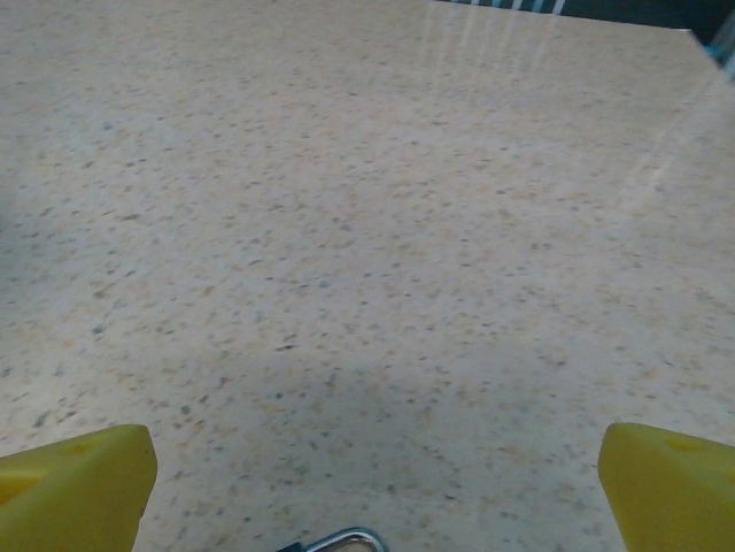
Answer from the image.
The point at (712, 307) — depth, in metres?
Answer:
The point at (712, 307) is at a depth of 0.212m.
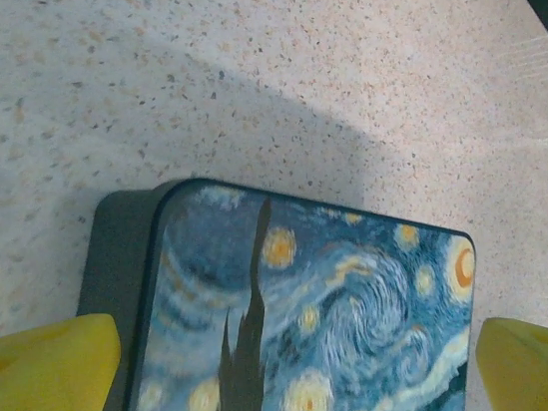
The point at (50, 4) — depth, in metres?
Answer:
The point at (50, 4) is at a depth of 0.149m.
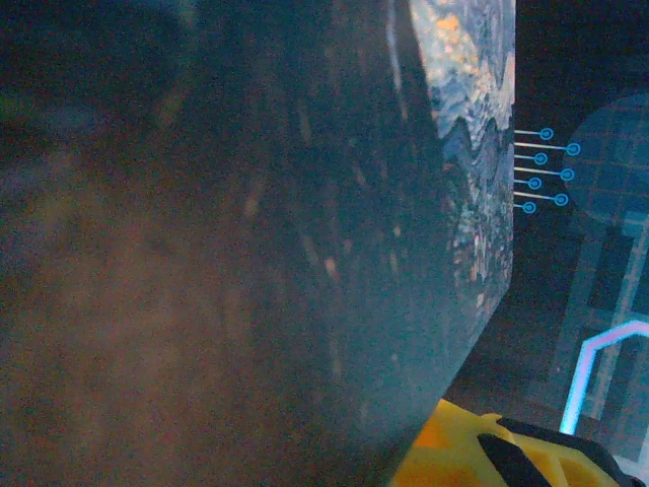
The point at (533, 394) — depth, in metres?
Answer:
The point at (533, 394) is at a depth of 0.598m.
